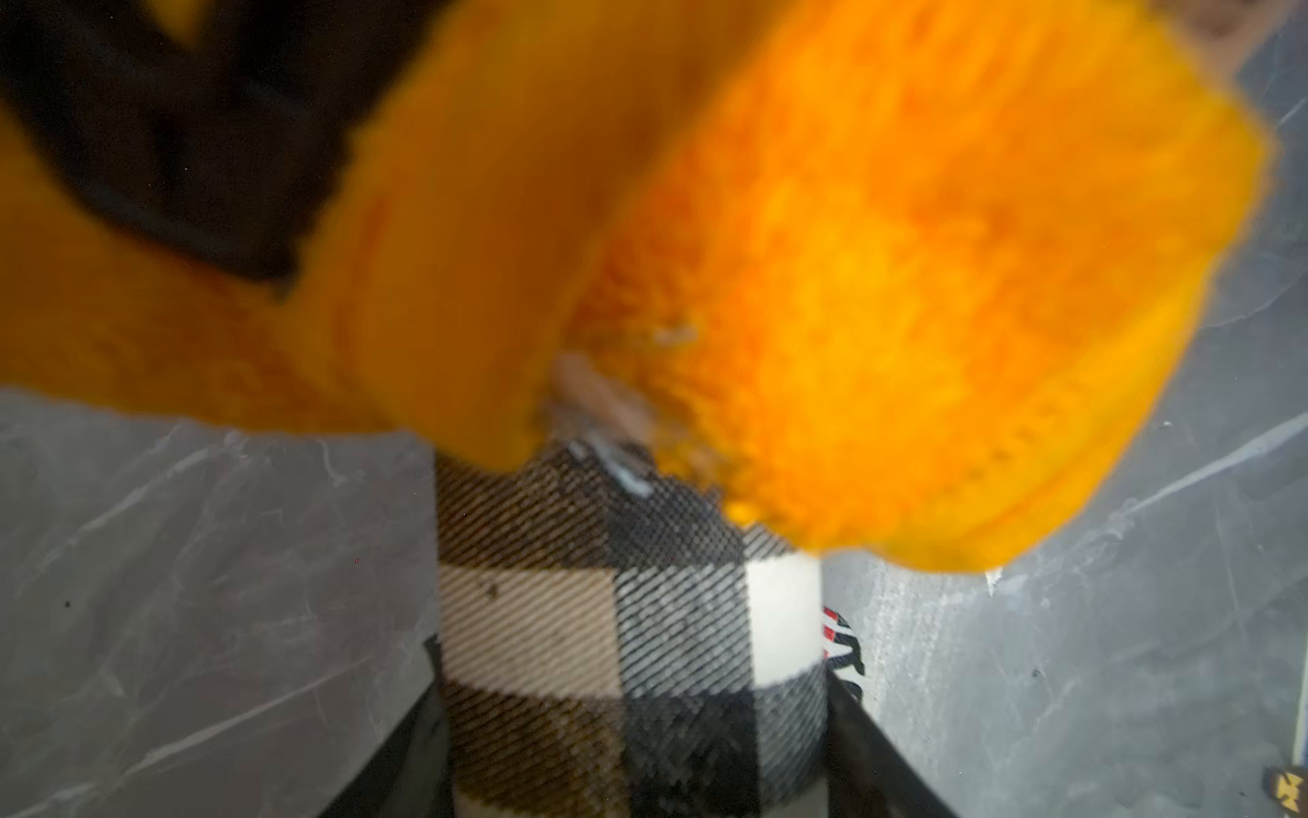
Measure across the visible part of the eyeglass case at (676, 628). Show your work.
True size: about 6.0 cm
Opposite edges: (438, 634), (821, 625)
Apparent size = sqrt((821 - 438)^2 + (634 - 625)^2) = 383 px
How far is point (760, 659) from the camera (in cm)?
6.6
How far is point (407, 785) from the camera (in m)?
0.070
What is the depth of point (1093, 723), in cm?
19.3
